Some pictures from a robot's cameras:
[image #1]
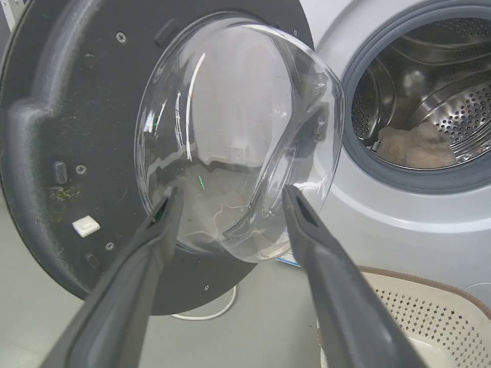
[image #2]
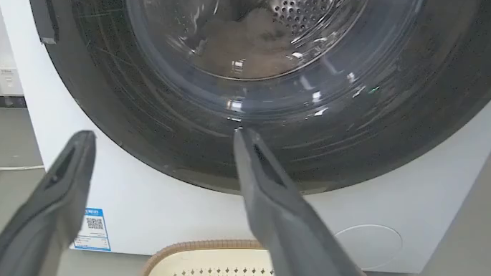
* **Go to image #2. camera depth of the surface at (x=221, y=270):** 519 mm
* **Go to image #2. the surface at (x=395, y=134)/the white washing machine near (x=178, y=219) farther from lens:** the white washing machine near (x=178, y=219)
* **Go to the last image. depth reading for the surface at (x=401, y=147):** 422 mm
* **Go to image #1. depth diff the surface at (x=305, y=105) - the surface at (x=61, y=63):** 122 mm
